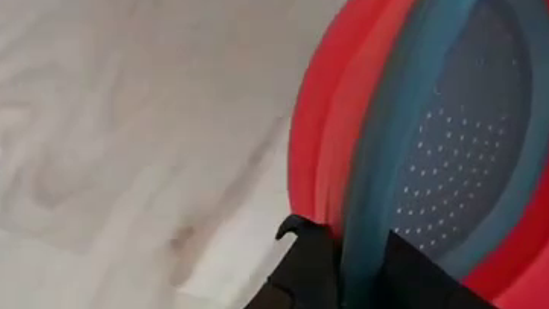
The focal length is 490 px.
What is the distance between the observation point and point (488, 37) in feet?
0.49

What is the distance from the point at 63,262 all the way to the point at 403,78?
0.22 meters

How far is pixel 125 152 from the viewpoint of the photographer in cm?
24.0

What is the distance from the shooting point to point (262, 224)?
11.62 inches

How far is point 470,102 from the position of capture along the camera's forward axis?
0.15 m

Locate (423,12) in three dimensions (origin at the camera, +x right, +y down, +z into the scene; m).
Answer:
(0.024, -0.022, 0.076)

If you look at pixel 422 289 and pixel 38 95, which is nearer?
pixel 422 289

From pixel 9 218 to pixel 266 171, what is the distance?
12.9cm

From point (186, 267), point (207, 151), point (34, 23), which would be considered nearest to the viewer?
point (34, 23)

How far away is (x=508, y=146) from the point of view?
0.549 feet

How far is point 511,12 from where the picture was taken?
0.500ft

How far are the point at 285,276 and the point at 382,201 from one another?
0.02 metres

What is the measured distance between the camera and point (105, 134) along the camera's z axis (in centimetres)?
23.2

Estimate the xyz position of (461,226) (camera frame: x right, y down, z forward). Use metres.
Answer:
(0.064, 0.024, 0.165)

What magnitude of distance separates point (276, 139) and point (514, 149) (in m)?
0.14

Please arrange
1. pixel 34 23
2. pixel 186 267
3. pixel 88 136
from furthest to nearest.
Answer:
1. pixel 186 267
2. pixel 88 136
3. pixel 34 23

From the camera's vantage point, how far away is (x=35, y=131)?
21.8 cm

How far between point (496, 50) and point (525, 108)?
0.089ft

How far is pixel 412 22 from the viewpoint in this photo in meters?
0.08

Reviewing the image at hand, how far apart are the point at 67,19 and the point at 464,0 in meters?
0.17

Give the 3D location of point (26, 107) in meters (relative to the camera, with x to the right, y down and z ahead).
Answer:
(-0.104, -0.020, 0.213)

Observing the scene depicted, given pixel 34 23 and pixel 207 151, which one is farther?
pixel 207 151
